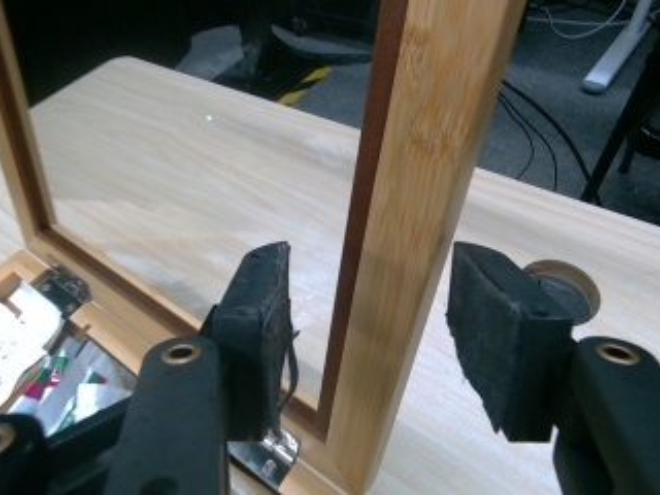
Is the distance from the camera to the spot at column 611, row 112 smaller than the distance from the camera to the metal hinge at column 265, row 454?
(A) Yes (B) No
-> (B) No
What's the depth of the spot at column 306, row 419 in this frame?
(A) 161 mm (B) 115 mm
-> (A) 161 mm
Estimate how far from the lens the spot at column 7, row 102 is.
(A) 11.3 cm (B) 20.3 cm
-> (B) 20.3 cm
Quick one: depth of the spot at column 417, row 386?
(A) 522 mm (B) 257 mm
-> (B) 257 mm
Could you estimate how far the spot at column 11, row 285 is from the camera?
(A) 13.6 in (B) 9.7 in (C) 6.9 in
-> (B) 9.7 in
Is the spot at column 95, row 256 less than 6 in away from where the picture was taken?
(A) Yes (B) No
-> (B) No
